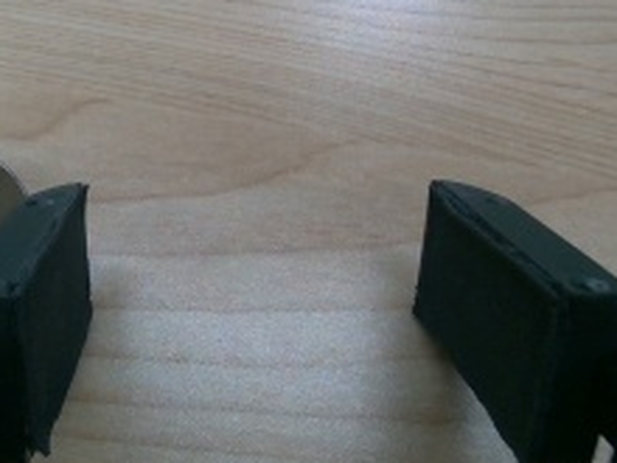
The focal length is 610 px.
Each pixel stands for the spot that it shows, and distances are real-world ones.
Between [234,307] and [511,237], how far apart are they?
48 mm

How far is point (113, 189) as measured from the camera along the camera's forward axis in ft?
0.380

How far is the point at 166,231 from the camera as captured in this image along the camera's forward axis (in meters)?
0.113

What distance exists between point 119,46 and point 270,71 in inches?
1.40

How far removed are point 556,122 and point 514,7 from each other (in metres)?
0.034

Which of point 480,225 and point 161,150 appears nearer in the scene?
point 480,225

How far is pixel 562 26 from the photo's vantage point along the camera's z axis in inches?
5.89

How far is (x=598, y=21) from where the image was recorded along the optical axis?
0.151 meters

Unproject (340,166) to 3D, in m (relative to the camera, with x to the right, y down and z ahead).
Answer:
(0.006, -0.013, 0.124)

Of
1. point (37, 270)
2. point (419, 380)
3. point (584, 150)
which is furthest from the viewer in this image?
point (584, 150)

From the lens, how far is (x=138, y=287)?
0.352 ft

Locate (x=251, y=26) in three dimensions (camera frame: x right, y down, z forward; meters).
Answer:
(-0.014, -0.048, 0.140)

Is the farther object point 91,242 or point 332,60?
point 332,60

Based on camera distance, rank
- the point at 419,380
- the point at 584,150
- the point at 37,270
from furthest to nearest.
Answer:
1. the point at 584,150
2. the point at 419,380
3. the point at 37,270

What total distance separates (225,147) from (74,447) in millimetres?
63

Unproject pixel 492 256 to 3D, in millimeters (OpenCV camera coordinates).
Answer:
(22, 3, 80)

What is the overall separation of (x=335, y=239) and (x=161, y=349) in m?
0.038

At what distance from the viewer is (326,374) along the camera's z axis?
10.5cm

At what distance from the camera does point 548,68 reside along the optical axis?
143 mm

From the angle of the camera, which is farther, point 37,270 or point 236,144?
point 236,144

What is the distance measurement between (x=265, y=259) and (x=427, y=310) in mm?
29

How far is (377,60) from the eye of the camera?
5.46 inches

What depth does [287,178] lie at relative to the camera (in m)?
0.122
